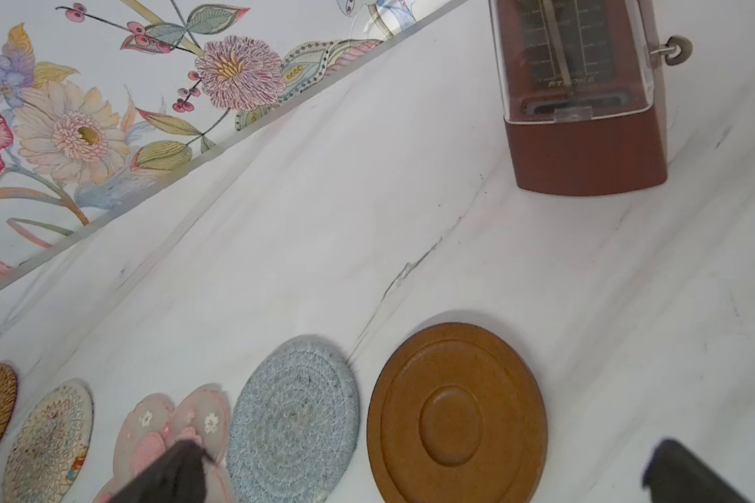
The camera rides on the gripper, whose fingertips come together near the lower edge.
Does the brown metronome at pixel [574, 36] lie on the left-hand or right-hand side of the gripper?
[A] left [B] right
[B]
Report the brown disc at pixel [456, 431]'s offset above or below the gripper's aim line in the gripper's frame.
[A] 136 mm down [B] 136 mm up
[A]
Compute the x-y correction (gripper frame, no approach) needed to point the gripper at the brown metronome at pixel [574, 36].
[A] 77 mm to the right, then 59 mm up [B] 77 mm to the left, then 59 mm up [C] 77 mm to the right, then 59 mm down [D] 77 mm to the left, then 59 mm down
[A]
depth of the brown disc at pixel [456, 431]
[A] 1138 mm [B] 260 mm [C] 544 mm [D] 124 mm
[B]
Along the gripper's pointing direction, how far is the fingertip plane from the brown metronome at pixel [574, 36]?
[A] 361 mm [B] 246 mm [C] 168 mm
[C]
